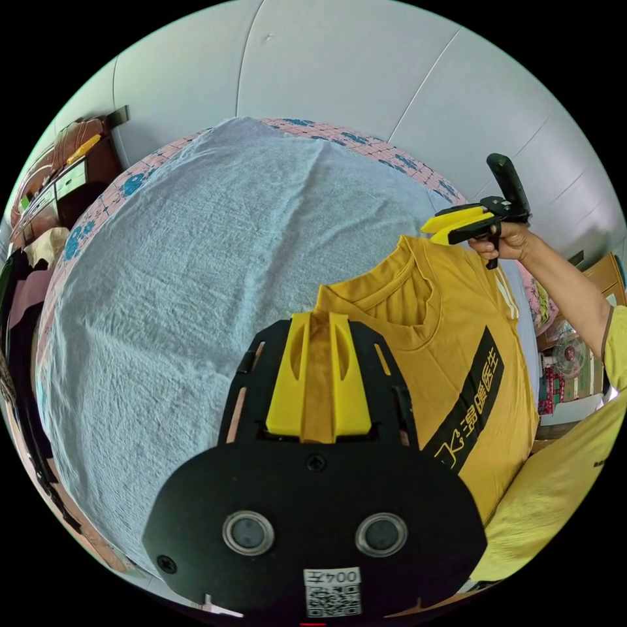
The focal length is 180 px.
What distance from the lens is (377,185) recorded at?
38.2cm

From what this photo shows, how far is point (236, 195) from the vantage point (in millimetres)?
266

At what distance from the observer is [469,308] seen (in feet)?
1.059

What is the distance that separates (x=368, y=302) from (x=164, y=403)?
29.6cm

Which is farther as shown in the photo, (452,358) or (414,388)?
(452,358)

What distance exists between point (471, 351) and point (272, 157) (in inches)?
23.80

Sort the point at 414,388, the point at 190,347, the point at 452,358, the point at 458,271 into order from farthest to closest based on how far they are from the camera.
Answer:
the point at 458,271
the point at 452,358
the point at 414,388
the point at 190,347

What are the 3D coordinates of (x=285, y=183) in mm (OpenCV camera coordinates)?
(-57, -262, 301)

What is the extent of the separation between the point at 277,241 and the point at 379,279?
164mm

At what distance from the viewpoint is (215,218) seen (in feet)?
0.799

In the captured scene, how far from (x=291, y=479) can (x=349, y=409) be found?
0.035 metres

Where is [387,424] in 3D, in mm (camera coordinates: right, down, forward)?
(28, 40, 61)

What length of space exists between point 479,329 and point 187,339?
53.5cm

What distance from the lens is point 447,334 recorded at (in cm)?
28.1

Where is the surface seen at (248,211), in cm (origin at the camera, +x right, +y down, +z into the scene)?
(-10.8, -17.3, 26.1)

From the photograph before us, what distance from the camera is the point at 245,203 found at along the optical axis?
0.265 m

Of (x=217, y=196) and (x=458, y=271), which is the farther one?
(x=458, y=271)

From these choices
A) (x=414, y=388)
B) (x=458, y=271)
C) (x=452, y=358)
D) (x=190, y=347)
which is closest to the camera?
(x=190, y=347)

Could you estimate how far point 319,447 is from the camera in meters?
0.050

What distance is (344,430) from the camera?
60 mm

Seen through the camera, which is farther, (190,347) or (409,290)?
(409,290)

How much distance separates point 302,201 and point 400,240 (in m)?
0.197

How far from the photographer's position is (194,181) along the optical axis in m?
0.252
